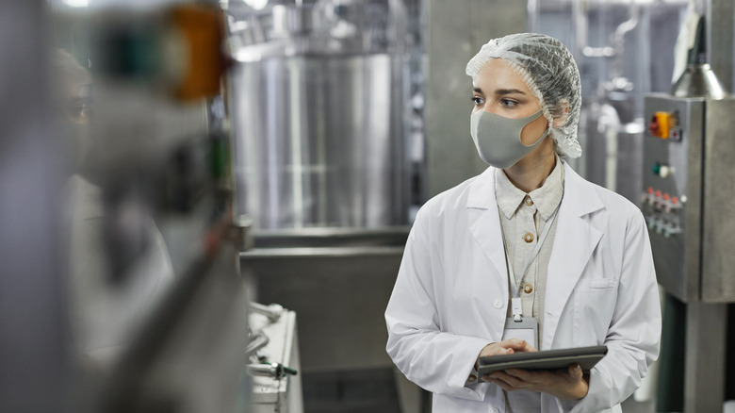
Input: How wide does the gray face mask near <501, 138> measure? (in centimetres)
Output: 13
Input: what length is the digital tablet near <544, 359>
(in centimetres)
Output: 22
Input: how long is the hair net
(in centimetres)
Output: 27
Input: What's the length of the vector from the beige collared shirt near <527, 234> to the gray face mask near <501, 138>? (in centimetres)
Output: 19
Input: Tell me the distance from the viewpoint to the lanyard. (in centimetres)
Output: 215
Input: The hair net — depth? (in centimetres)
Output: 215
